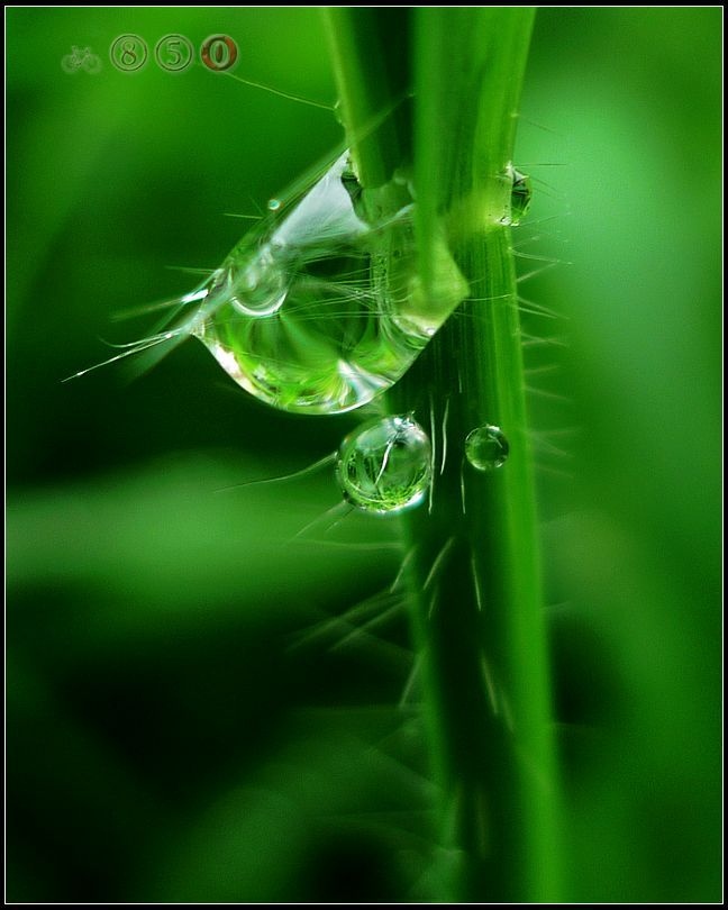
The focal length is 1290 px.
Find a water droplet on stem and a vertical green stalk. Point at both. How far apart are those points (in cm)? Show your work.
Water droplet on stem: at (385, 465), depth ≈ 2.3 cm
Vertical green stalk: at (467, 500), depth ≈ 2.3 cm
Gap in the image plane ≈ 0.2 cm
Depth gap = 2.3 - 2.3 = 0.0 cm
Straight-line distance = √(gap in the image plane² + depth gap²) = √(0.2² + 0.0²) = 0.2 cm
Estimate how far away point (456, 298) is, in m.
0.02
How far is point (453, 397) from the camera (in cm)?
2.2
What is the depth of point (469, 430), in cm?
2.2
